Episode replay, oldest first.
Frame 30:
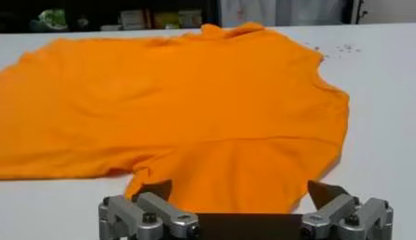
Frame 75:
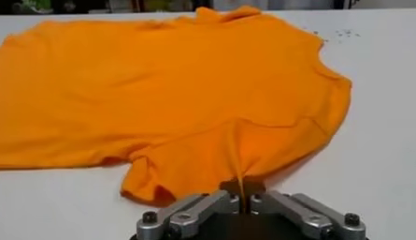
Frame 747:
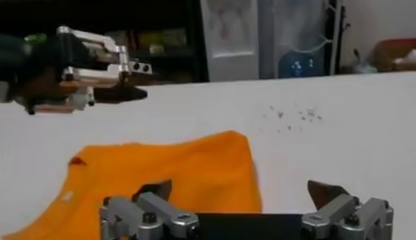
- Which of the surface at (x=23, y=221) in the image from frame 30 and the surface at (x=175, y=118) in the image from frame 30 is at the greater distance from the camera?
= surface at (x=175, y=118) in the image from frame 30
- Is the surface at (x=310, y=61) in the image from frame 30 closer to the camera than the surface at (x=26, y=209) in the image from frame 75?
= nope
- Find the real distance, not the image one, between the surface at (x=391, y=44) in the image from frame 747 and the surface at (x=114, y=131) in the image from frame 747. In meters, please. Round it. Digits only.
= 1.79
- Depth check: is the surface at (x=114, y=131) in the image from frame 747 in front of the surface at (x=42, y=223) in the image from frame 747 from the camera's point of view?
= nope
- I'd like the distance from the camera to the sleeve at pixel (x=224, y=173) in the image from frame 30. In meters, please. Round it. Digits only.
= 0.28
